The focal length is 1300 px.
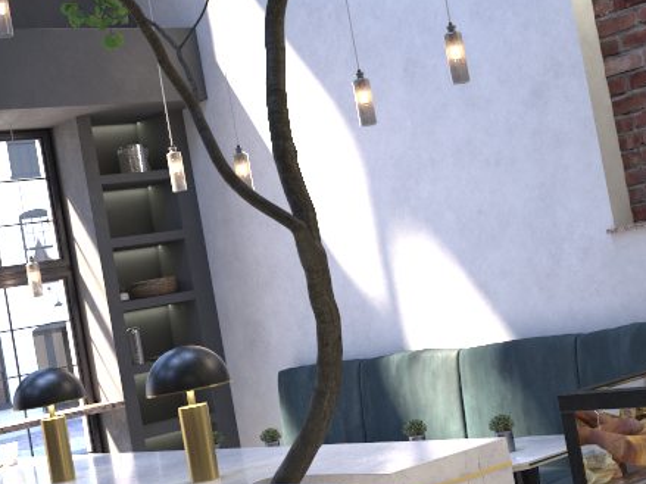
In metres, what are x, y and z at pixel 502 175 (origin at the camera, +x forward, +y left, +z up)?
(6.80, -0.94, 0.35)

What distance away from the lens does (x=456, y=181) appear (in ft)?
23.2

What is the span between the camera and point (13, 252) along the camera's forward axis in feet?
29.1

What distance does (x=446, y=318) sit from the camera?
729cm

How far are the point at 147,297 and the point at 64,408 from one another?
2.96 feet

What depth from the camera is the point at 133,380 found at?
877 centimetres

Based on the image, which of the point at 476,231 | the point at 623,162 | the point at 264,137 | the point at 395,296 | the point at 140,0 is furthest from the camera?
the point at 140,0

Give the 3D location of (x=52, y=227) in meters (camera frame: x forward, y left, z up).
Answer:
(9.04, 1.81, 0.10)

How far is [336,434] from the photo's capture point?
312 inches

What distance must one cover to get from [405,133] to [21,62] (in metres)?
2.51

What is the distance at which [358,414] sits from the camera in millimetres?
7732

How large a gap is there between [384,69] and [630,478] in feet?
18.1

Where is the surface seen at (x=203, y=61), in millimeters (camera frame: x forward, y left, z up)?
(8967, 800, 1230)

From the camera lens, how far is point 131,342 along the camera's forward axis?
29.3 feet

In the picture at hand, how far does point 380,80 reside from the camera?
24.6ft

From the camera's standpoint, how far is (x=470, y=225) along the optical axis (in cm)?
704

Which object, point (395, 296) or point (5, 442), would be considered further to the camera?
point (5, 442)

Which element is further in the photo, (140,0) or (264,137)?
(140,0)

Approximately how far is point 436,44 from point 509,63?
573 millimetres

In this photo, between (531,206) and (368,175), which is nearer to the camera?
(531,206)

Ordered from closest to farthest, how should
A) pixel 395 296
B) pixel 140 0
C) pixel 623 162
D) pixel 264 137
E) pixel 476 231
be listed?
1. pixel 623 162
2. pixel 476 231
3. pixel 395 296
4. pixel 264 137
5. pixel 140 0

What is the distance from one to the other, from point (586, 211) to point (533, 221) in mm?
372

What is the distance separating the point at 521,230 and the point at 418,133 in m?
0.93
